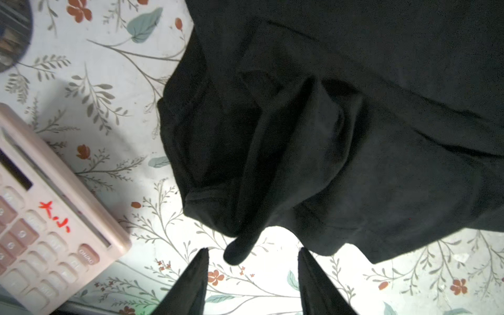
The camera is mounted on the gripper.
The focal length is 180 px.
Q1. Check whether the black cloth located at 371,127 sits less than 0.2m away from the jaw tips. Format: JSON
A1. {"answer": true}

